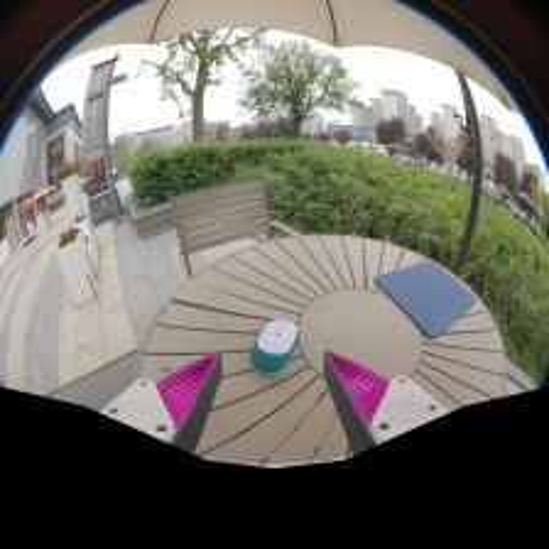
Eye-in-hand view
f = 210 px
- the spot at (221, 270) depth estimate: 0.51m
- the spot at (437, 253) depth (from camera): 1.23m
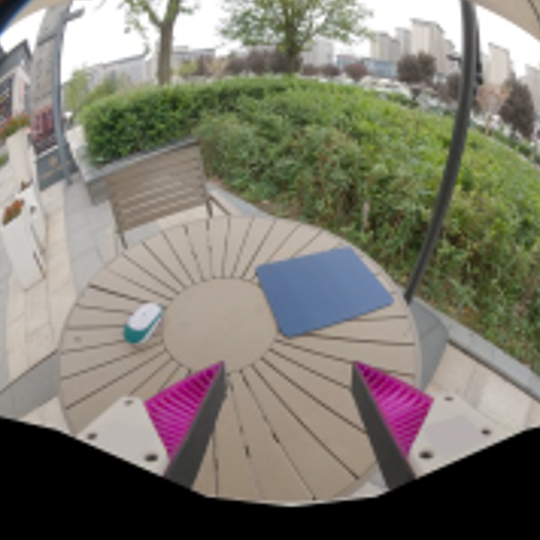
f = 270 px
- the spot at (226, 128) depth estimate: 2.35m
- the spot at (277, 489) depth (from camera): 0.27m
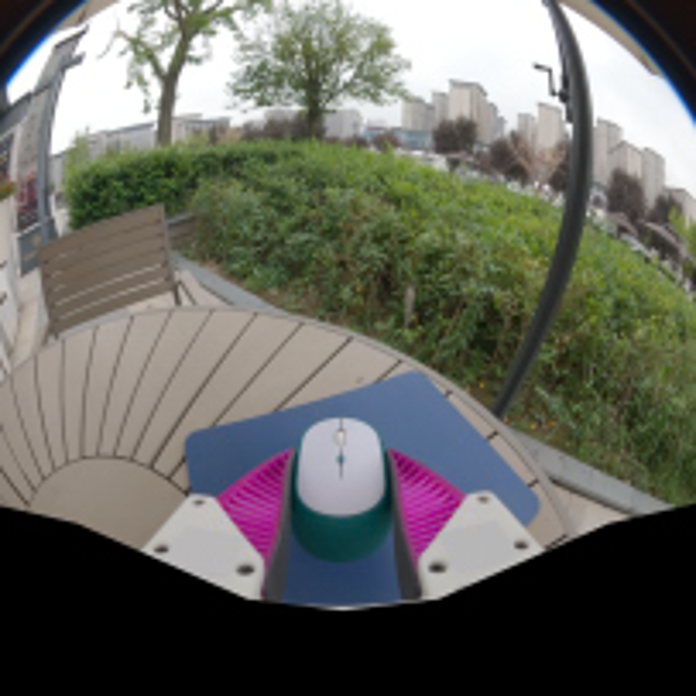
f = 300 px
- the spot at (447, 320) depth estimate: 1.32m
- the spot at (310, 310) depth (from camera): 1.79m
